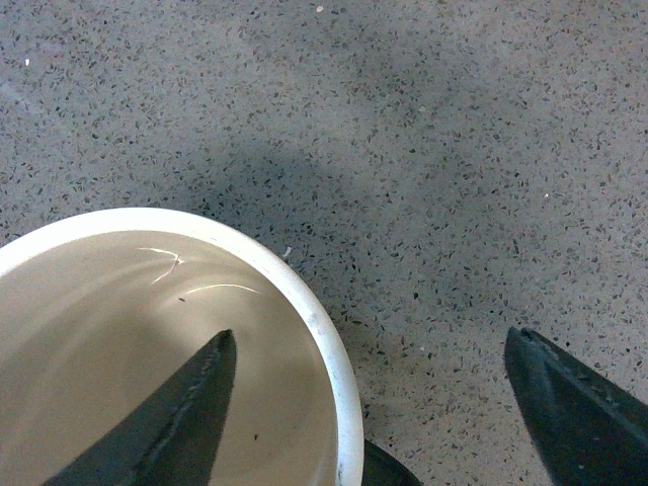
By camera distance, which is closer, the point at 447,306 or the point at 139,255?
the point at 139,255

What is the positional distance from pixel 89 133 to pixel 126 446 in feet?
0.559

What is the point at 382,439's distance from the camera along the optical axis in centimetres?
17.0

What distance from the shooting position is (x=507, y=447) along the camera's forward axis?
0.559ft

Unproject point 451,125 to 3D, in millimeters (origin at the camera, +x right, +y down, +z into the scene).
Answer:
(62, -60, 195)

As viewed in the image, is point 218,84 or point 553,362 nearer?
point 553,362

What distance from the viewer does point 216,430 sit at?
8.9cm

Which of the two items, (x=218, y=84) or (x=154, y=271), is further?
(x=218, y=84)

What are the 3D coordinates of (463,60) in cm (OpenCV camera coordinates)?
(7.0, -9.5, 20.2)

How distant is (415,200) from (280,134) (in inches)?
2.79

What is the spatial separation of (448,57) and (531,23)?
5.0 centimetres

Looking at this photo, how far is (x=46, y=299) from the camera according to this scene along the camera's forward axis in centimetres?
10.6

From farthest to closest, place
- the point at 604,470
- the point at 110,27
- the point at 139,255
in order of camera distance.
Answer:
the point at 110,27, the point at 139,255, the point at 604,470

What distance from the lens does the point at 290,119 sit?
0.633ft

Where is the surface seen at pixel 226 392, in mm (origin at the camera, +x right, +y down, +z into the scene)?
(-23, 33, 92)

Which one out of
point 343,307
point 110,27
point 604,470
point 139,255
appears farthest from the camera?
point 110,27

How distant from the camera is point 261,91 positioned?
0.640 feet

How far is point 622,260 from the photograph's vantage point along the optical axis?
186 millimetres

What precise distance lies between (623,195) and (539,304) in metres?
0.069

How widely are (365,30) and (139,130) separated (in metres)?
0.122

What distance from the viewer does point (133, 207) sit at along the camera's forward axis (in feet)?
0.602

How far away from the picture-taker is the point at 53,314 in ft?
0.366

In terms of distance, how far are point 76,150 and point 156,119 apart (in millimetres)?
39
